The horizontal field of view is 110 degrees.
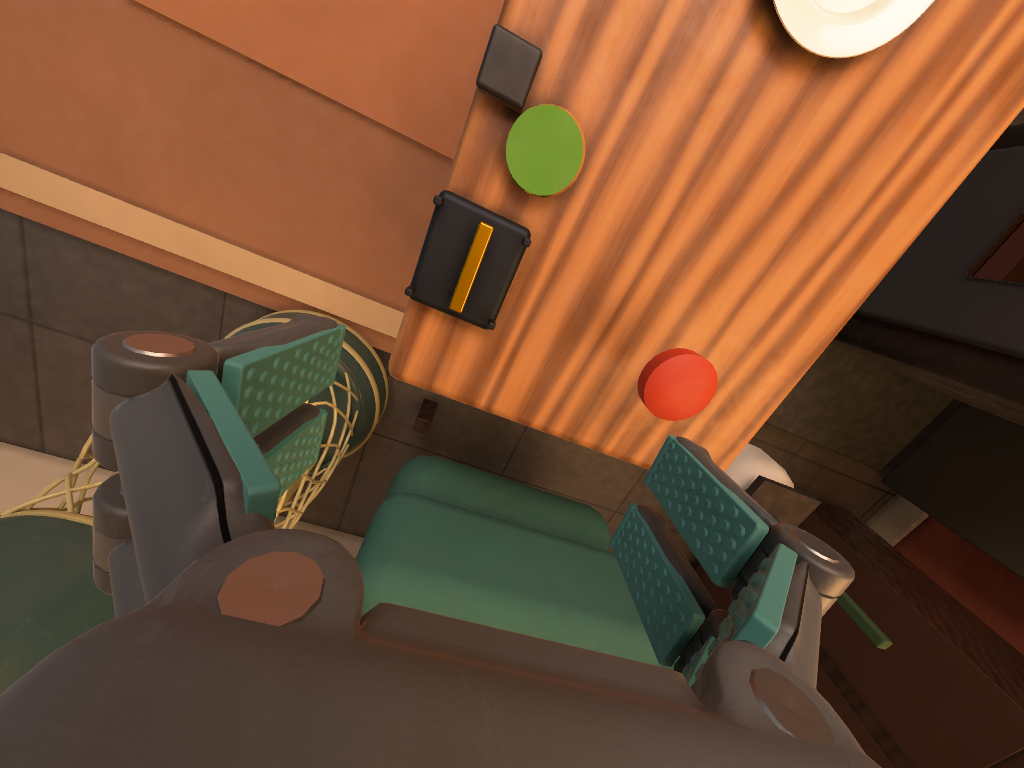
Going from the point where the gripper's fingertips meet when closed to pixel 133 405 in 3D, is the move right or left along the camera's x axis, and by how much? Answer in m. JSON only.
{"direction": "left", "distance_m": 0.052}

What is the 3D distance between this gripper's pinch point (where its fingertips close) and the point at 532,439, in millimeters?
1458

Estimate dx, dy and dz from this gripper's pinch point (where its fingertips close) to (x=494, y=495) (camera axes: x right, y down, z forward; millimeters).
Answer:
(-48, 324, 1000)

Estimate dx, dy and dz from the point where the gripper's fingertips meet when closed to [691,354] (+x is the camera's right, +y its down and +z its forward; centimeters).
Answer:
(21.6, -5.6, 29.6)

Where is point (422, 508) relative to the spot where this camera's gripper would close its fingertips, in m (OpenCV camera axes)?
(-0.219, 0.292, 0.787)

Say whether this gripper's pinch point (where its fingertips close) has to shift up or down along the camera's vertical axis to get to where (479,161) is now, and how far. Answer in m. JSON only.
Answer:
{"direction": "up", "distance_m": 0.281}

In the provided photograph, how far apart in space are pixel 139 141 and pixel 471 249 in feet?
4.364

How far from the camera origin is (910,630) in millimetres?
1087

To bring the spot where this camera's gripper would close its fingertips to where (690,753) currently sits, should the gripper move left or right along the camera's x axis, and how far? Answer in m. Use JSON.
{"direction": "right", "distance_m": 0.022}

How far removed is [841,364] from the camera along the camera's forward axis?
1.373 metres

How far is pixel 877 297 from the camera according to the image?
1.119 metres

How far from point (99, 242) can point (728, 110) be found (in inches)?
68.66

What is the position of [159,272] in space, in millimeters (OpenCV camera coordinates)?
(-1191, -377, 1225)

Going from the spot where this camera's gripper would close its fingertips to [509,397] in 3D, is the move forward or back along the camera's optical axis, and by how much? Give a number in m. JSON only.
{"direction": "forward", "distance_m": 0.424}

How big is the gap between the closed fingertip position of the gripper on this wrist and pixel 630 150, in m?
0.442

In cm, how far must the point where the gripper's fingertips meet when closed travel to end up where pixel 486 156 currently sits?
40.9

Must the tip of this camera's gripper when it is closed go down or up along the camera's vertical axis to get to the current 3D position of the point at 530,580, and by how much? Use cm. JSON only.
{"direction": "down", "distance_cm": 44.4}

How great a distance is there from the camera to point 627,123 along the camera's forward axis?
1.351 feet

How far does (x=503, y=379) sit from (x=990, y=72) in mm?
659

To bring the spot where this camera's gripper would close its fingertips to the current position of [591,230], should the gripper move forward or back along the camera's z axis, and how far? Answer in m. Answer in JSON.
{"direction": "forward", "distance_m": 0.330}
